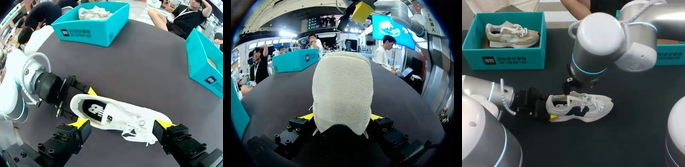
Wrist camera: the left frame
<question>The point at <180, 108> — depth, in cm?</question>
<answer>25.1 centimeters</answer>
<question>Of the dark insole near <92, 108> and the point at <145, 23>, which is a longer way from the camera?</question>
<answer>the point at <145, 23></answer>
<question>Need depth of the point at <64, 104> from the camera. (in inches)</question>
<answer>9.0 inches</answer>
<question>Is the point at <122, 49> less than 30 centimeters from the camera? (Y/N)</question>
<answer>N</answer>
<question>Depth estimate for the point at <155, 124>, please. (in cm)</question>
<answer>9.8 centimeters</answer>
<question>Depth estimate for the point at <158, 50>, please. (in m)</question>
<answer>0.361 meters</answer>
